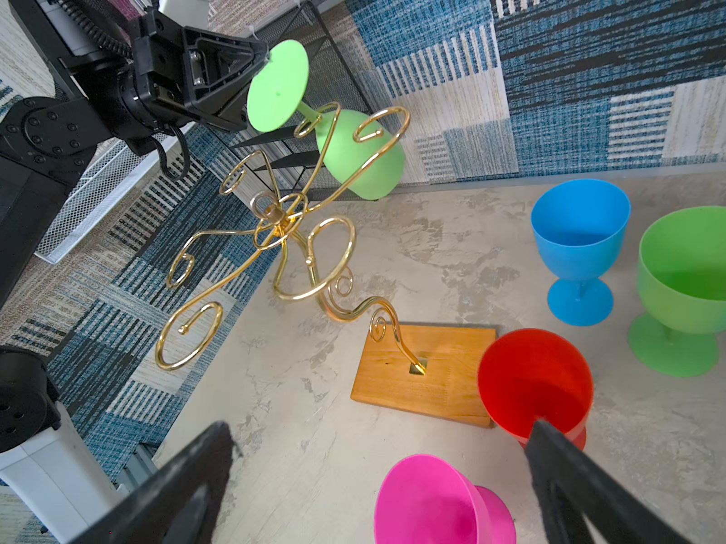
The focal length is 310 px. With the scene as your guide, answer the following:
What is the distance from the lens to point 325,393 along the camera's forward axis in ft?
1.77

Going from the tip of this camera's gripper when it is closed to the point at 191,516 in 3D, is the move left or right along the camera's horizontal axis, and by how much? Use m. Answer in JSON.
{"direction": "left", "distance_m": 0.049}

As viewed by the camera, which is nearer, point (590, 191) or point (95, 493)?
point (590, 191)

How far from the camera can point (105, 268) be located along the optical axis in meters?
0.66

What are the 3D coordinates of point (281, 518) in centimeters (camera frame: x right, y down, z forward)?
(-11.9, 33.9, 46.1)

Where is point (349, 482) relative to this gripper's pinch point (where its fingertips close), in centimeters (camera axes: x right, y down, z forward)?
(-2.2, 22.9, 34.3)

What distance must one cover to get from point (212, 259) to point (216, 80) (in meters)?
0.60

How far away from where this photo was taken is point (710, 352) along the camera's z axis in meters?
0.30

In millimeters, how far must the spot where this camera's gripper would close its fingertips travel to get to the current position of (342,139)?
291

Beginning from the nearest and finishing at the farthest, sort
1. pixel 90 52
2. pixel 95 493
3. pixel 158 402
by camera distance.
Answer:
pixel 90 52, pixel 95 493, pixel 158 402

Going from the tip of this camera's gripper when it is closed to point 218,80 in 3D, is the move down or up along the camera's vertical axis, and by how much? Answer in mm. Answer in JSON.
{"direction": "up", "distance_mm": 213}

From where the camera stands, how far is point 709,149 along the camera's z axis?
1.357 ft

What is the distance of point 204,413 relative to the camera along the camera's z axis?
0.68 meters

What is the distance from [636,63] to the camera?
38.2 cm

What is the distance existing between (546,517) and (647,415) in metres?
0.35

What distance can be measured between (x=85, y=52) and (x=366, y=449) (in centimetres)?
52.7

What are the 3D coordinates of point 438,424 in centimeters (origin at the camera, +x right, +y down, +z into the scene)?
(10.4, 19.4, 41.6)

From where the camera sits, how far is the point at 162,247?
733 millimetres

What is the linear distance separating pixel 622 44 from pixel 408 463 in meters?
0.53

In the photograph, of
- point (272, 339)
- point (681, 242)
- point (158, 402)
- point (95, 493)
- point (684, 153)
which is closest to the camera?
point (681, 242)

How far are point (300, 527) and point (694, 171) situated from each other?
2.462 ft

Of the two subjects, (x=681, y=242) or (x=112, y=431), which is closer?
(x=681, y=242)

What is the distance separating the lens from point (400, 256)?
621mm

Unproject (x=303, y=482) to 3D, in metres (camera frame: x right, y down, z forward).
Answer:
(-0.089, 0.299, 0.474)

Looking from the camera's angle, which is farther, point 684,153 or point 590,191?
point 684,153

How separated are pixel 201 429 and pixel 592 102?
0.90m

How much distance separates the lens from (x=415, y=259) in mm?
595
